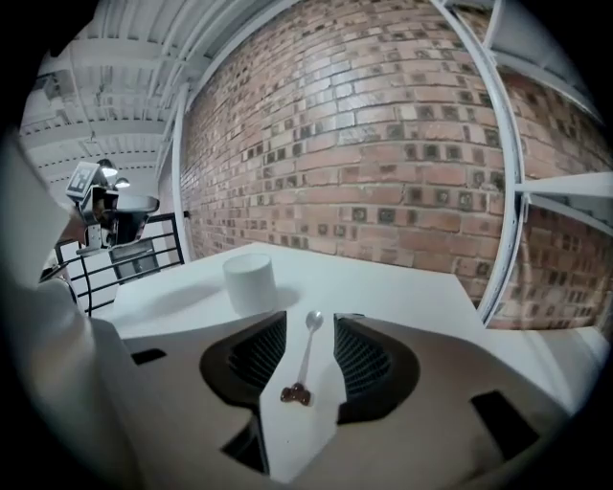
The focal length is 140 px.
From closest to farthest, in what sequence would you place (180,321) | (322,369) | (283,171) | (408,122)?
(322,369)
(180,321)
(408,122)
(283,171)

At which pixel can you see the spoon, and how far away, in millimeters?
(305, 361), 145 millimeters

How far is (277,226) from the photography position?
0.63m

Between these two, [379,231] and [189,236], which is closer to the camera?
[379,231]

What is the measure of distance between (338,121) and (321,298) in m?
0.52

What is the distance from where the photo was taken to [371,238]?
42.2 cm

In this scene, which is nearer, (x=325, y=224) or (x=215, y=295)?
(x=215, y=295)

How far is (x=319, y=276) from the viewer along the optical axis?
14.28 inches

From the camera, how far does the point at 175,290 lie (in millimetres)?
282

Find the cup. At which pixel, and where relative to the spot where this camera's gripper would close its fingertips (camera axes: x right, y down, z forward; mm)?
[250, 282], offset (-75, 5, 91)

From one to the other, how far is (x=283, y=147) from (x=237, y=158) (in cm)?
35.7

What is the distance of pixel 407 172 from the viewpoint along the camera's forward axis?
0.32 metres

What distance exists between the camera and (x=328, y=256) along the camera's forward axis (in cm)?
50.6

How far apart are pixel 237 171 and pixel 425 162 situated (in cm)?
84.6

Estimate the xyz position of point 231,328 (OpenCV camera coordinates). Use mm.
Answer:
(-45, 51, 72)

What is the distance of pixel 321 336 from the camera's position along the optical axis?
0.18 meters

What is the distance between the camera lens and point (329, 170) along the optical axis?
441mm

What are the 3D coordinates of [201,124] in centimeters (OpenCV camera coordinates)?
(-96.8, -108.7, 92.3)

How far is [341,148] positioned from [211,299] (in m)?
0.54
